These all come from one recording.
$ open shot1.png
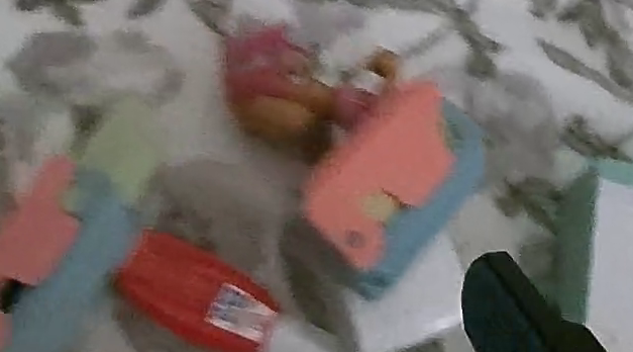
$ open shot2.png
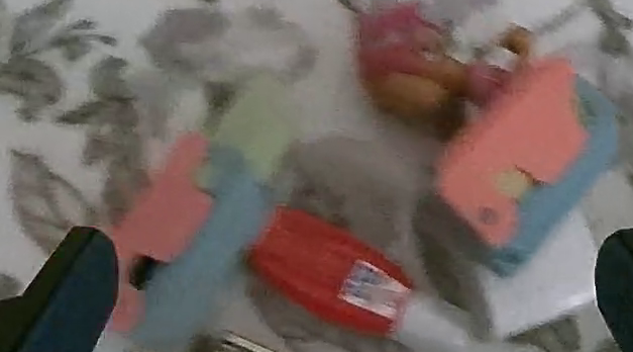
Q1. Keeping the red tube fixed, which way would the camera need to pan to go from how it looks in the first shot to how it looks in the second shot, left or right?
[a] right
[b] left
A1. b

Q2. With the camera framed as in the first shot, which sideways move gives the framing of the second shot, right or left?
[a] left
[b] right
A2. a

